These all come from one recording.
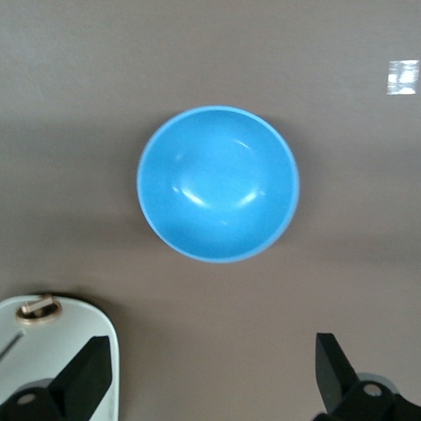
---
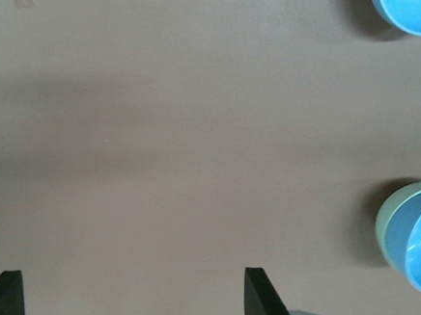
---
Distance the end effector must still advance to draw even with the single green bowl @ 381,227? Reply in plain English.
Roughly 314 millimetres ahead of the tips.

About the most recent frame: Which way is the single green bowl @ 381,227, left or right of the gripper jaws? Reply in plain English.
Right, judging by the image.

